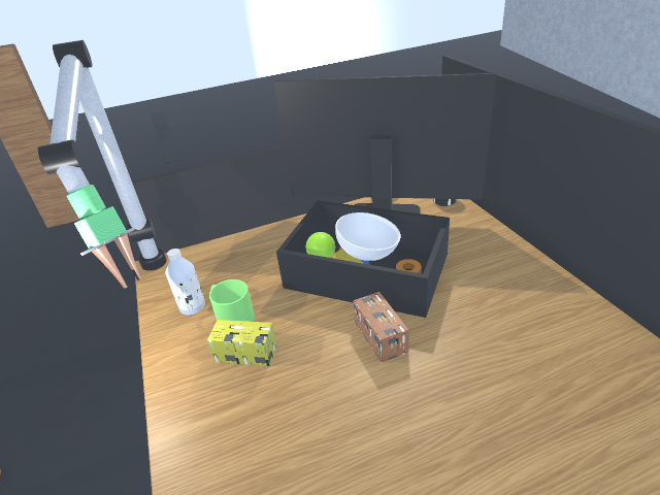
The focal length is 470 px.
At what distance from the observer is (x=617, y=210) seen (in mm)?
1009

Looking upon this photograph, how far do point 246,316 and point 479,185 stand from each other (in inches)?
29.11

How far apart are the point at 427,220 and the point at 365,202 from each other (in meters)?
0.36

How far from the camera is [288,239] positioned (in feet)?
3.99

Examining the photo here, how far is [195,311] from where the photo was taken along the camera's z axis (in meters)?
1.19

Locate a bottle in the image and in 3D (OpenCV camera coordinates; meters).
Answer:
(184, 284), at (-0.353, 0.089, 1.138)

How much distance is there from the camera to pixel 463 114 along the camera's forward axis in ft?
4.03

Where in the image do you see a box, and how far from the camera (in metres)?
[381, 327], 1.001 metres

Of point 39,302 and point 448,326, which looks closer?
point 448,326

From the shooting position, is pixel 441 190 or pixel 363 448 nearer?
pixel 363 448

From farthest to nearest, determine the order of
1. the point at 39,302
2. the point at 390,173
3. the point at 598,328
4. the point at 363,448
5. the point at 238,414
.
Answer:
the point at 39,302 → the point at 390,173 → the point at 598,328 → the point at 238,414 → the point at 363,448

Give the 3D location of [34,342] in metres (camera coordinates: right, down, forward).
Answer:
(-1.373, 0.443, 2.184)

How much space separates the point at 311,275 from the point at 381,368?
0.981 feet

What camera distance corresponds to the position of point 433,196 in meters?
1.39

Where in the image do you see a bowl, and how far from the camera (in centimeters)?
(366, 235), 128.4 centimeters

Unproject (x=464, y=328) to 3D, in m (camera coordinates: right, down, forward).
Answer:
(0.306, 0.184, 1.073)

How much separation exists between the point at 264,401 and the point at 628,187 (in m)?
0.86

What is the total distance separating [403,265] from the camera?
125.0 centimetres

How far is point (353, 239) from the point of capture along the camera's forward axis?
4.170ft

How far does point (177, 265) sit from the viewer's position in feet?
3.68
